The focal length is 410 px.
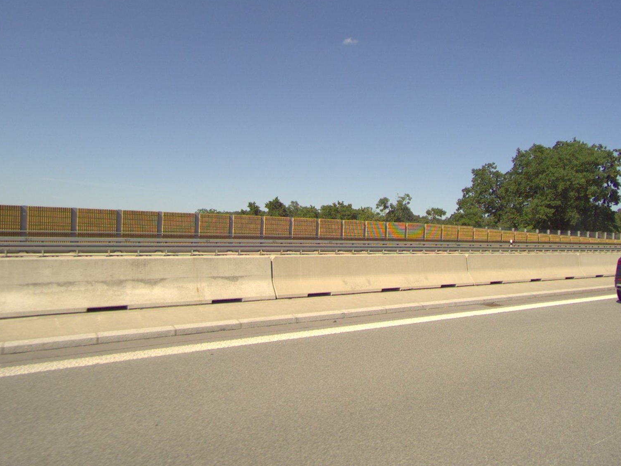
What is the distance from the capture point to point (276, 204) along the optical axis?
53.7 m

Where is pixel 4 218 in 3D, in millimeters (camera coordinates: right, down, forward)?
(-13420, -614, 17038)

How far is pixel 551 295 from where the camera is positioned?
1050 cm

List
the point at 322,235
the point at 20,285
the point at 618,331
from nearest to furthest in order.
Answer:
the point at 20,285, the point at 618,331, the point at 322,235

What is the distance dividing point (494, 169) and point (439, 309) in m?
55.2

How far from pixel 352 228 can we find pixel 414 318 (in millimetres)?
21052

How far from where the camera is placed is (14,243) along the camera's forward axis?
16.2 m

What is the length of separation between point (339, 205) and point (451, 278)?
145 feet

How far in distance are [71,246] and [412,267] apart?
49.0ft

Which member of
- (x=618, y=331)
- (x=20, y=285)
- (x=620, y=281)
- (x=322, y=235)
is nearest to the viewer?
(x=20, y=285)

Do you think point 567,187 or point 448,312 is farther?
point 567,187

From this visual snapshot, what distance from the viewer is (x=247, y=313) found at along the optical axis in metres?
6.48

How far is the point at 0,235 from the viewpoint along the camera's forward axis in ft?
52.7

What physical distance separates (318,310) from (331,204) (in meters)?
48.3

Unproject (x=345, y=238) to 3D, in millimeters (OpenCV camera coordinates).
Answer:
(2238, 365, 26315)

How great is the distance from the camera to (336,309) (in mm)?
7275

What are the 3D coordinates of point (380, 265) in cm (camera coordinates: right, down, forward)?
(161, 72, 963)

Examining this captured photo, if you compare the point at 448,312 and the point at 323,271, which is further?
the point at 323,271

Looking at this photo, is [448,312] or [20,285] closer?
[20,285]

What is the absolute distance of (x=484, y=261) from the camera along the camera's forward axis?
38.9ft

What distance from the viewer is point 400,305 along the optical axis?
26.6 ft

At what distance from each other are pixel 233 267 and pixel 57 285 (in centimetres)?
288

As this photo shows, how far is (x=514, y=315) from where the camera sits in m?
7.72
